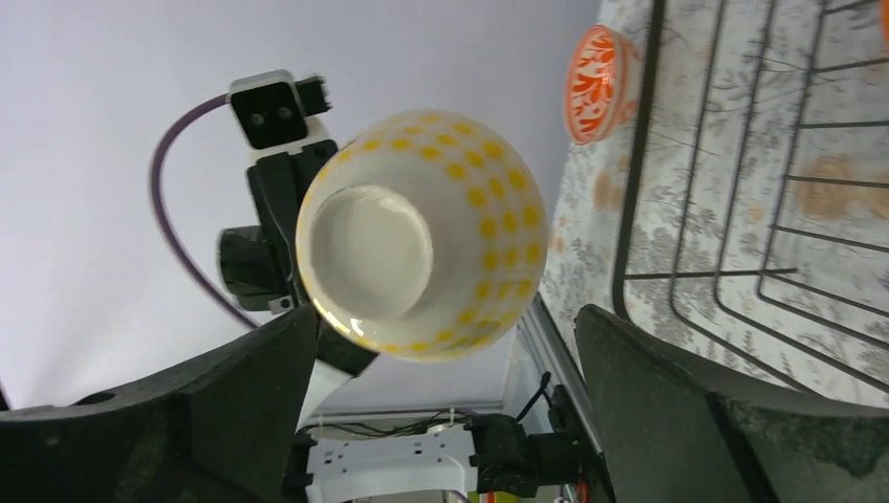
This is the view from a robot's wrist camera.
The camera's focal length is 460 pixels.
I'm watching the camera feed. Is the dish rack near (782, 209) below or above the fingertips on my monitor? above
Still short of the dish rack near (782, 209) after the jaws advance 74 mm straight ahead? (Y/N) Y
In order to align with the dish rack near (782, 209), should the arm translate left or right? right
